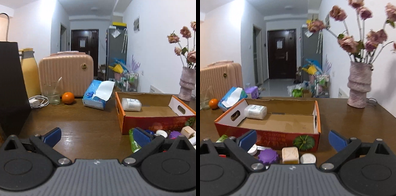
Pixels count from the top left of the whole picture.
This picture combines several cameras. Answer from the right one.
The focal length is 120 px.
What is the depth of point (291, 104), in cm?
51.2
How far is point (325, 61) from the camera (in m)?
2.43
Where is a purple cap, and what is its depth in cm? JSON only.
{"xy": [268, 156], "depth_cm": 28.3}
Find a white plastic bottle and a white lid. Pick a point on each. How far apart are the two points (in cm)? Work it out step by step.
White plastic bottle: pixel (255, 111), depth ~ 47.2 cm
White lid: pixel (308, 158), depth ~ 28.3 cm
Gap across the image ~ 22.0 cm
Depth gap = 47.2 - 28.3 = 18.9 cm
Straight-line distance = sqrt(gap across the image**2 + depth gap**2) = sqrt(22.0**2 + 18.9**2) = 29.0 cm
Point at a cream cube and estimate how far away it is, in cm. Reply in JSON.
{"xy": [290, 155], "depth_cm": 27.0}
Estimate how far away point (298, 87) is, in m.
2.87
